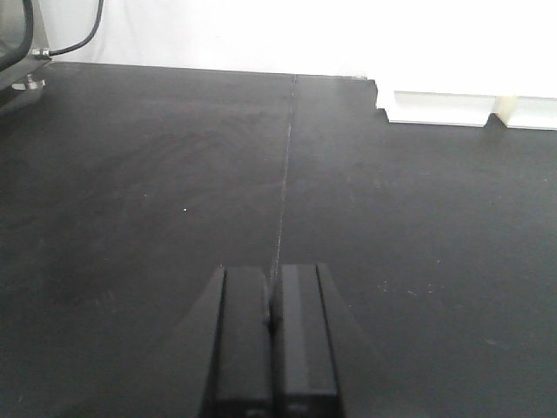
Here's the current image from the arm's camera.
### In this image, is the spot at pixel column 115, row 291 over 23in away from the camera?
No.

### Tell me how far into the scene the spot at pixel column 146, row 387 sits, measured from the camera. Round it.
About 3in.

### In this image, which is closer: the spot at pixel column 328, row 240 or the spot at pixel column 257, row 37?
The spot at pixel column 328, row 240.

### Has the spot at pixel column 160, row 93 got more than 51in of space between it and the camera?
No.

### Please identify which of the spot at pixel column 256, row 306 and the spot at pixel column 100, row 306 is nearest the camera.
The spot at pixel column 256, row 306.

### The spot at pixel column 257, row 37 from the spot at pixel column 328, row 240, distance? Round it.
About 20in.

